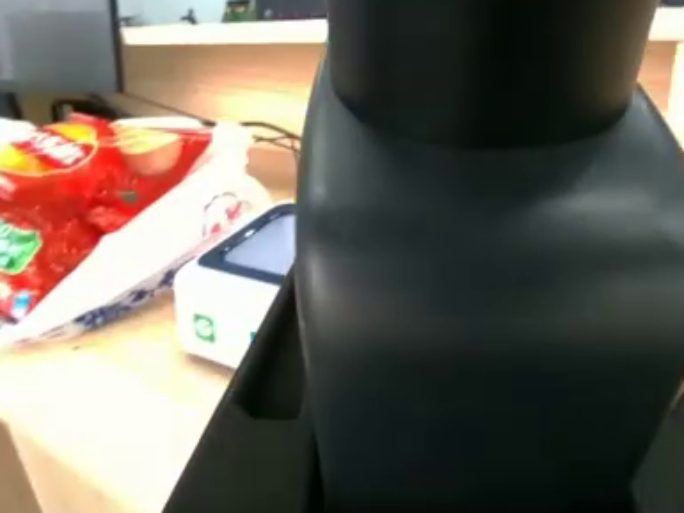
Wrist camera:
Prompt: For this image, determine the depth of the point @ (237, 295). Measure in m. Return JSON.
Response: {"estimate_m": 0.314}

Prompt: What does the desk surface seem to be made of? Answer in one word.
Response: Wood

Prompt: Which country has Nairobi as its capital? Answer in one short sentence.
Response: Nairobi is the capital of Kenya.

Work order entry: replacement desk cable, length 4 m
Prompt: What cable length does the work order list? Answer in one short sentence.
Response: The work order lists a cable length of 4 m.

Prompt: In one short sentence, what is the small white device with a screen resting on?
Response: It is resting on the light-coloured desk.

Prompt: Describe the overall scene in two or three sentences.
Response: A large black object, probably part of the gripper, fills much of the view in front of a light wooden desk. To the left are a shiny red snack-like package, a white patterned bag or wrapper and a small white device with a dark-framed screen. A monitor and some dark cables are visible in the background.

